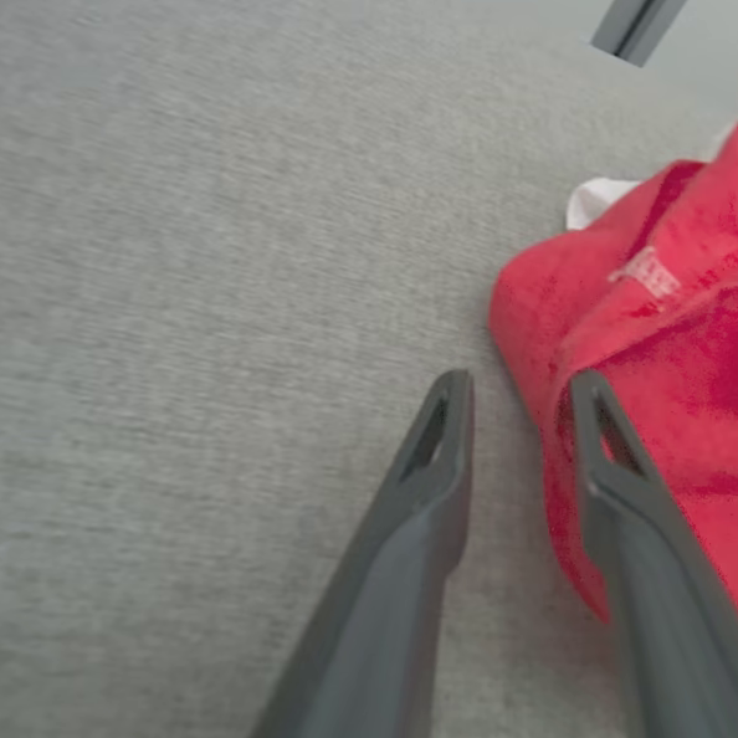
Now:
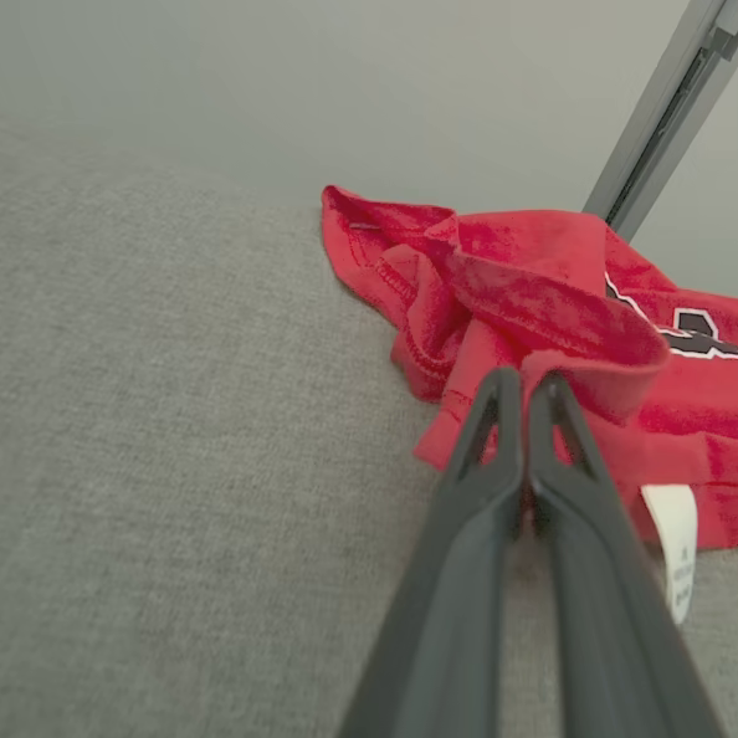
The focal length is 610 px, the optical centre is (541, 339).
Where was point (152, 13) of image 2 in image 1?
out of view
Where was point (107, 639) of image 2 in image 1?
[190, 197]
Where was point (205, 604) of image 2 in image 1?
[268, 191]
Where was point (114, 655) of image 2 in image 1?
[197, 208]
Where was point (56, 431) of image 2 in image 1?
[128, 53]
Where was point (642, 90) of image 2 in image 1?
out of view
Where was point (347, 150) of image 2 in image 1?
out of view
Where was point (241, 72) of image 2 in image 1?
out of view
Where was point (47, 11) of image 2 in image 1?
out of view
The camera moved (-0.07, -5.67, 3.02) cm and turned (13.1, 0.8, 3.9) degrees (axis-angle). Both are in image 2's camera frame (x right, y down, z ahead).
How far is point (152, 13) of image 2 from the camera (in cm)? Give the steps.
Same point in image 1: out of view, so can't triangulate
Depth by eye ≈ 50.1 cm
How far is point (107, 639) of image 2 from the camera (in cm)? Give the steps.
Same point in image 1: (190, 197)
Lens distortion: too large to triangulate
Depth by eye ≈ 12.2 cm
